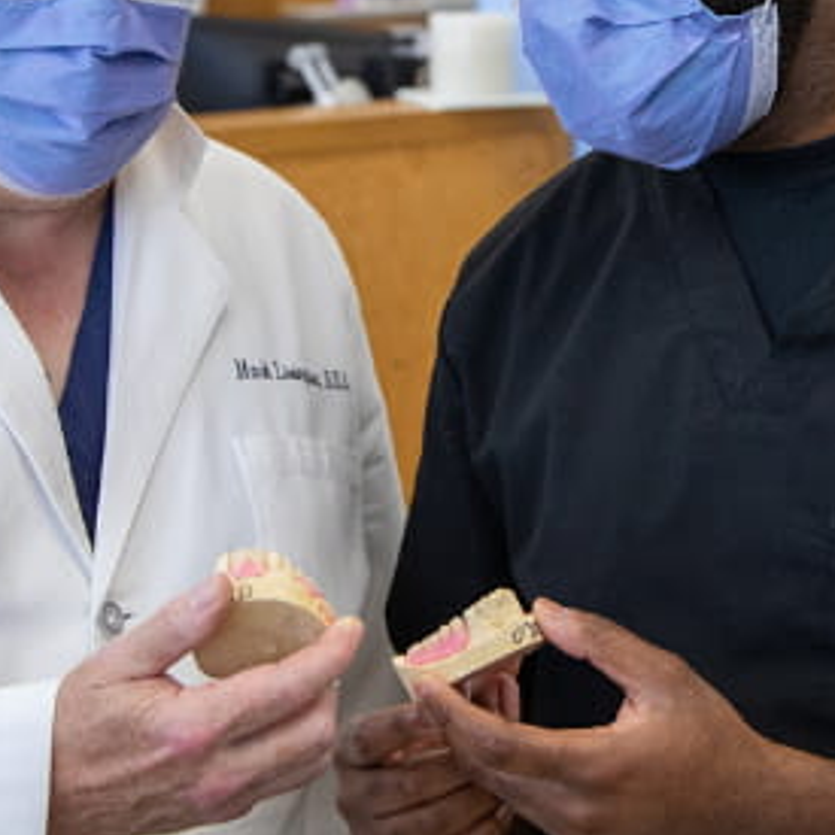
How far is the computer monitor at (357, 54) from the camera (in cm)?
370.3
